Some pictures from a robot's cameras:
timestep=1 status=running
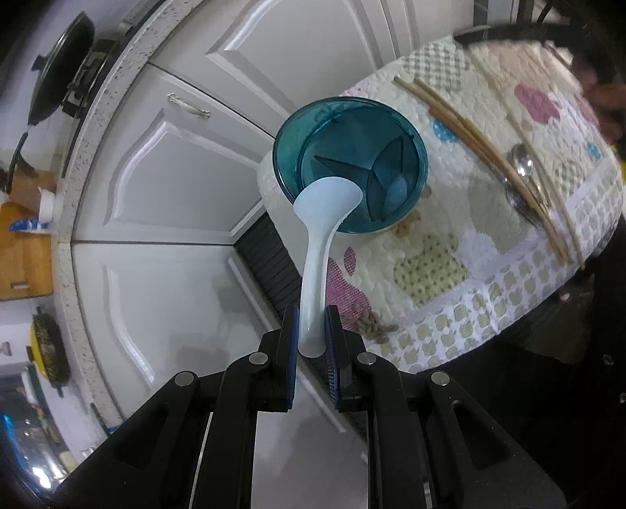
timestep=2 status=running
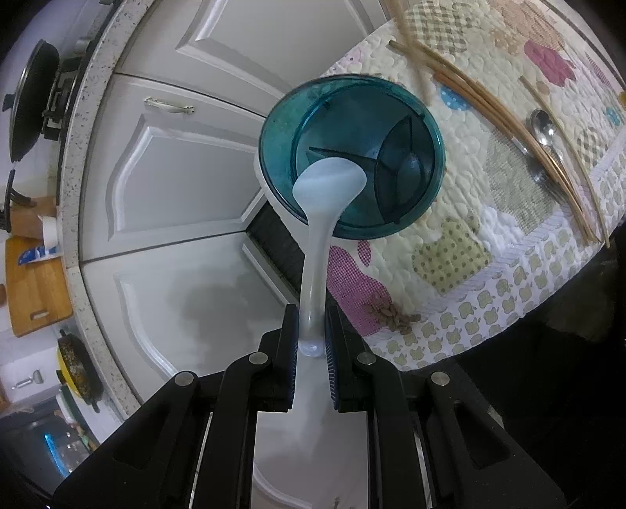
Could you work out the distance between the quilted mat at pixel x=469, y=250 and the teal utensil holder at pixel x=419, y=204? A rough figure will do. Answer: Roughly 13 cm.
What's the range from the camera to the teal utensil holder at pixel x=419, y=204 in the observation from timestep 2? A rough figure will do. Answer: That's 14 cm.
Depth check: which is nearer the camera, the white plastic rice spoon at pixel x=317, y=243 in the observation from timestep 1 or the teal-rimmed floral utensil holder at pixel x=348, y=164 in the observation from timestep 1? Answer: Pretty sure it's the white plastic rice spoon.
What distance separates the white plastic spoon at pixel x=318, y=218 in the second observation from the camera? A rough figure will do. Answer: I'd estimate 14 cm.
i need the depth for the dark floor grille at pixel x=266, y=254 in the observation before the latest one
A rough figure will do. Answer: Close to 93 cm.
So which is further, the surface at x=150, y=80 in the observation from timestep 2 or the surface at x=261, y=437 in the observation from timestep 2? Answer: Farther: the surface at x=261, y=437 in the observation from timestep 2
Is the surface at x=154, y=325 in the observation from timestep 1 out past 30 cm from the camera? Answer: Yes.
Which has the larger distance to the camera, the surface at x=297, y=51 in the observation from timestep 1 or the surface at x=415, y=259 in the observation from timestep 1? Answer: The surface at x=297, y=51 in the observation from timestep 1, I'd say.
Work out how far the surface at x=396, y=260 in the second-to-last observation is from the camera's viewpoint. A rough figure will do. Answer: The camera is 28 cm from the surface at x=396, y=260 in the second-to-last observation.
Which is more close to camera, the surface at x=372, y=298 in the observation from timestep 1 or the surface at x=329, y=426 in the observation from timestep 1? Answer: The surface at x=372, y=298 in the observation from timestep 1, I think.
